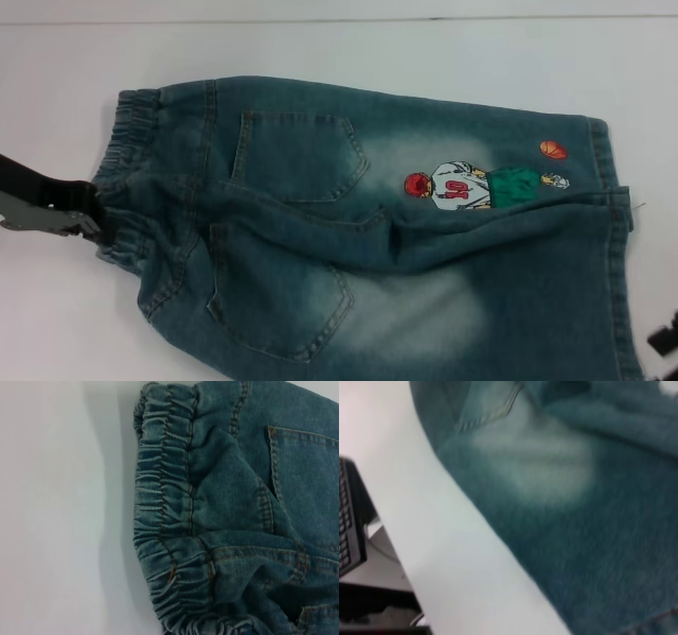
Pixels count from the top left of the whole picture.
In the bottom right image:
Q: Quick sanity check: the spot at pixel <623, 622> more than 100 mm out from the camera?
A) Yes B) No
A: A) Yes
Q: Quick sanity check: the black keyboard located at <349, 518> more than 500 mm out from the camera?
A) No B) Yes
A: B) Yes
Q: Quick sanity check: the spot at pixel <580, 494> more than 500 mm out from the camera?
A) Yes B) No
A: B) No
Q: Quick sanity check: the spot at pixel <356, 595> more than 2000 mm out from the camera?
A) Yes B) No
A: B) No
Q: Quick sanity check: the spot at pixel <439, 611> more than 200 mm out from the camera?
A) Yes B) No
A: A) Yes
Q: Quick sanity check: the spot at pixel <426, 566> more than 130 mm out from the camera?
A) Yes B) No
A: A) Yes
